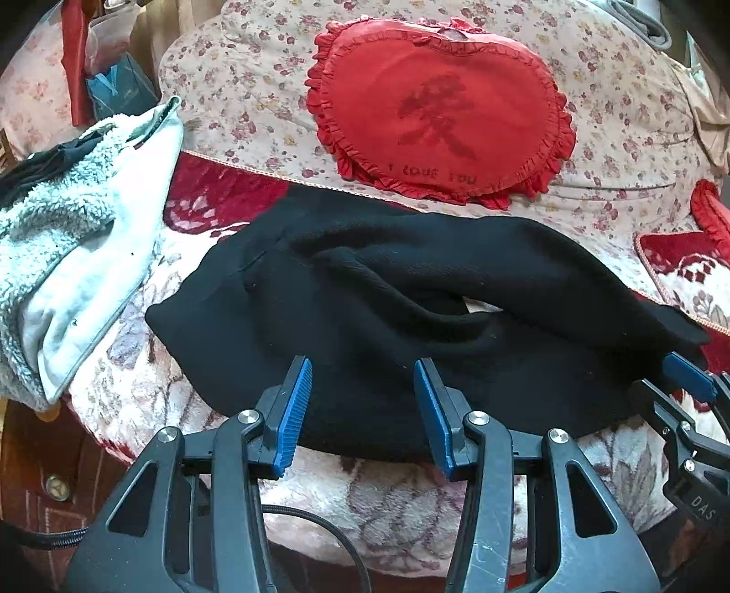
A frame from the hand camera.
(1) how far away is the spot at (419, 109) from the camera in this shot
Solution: 31.4 cm.
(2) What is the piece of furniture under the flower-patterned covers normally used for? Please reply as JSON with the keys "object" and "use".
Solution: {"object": "sofa", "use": "sitting and relaxing on"}
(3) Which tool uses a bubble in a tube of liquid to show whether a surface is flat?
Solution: A spirit level
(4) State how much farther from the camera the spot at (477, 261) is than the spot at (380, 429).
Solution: 3.5 cm.
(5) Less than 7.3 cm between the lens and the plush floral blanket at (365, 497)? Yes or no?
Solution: No.
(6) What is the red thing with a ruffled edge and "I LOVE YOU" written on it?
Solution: It is a decorative cushion.
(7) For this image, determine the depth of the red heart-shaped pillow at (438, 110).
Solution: 30.9 cm.
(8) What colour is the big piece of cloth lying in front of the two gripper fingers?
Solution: The cloth is black.
